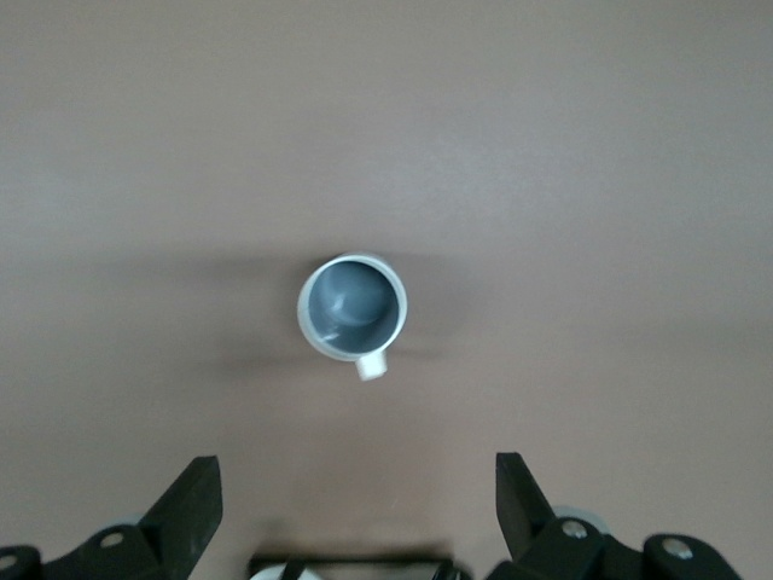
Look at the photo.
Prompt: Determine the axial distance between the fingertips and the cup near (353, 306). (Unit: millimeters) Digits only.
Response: 297

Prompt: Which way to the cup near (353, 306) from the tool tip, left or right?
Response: left

